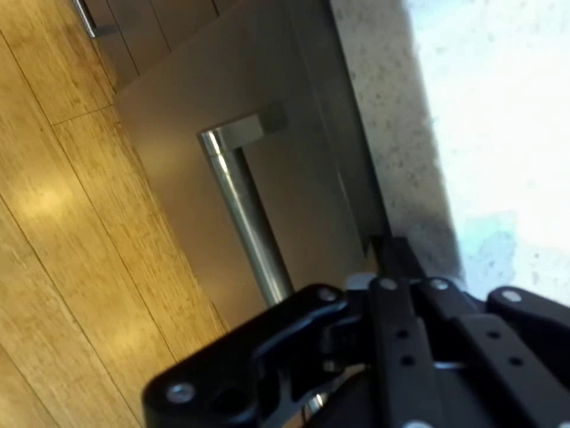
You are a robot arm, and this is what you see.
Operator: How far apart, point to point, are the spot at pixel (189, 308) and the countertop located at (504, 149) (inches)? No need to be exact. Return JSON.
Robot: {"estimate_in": 40}
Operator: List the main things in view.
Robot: Black gripper, metal handle, steel appliance front, speckled countertop, wood floor
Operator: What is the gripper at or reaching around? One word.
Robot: Handle
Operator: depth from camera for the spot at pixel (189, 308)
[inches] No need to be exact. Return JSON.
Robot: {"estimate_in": 42}
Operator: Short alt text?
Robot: Robot gripper at a stainless steel appliance handle
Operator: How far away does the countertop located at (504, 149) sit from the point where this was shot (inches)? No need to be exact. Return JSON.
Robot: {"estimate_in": 6}
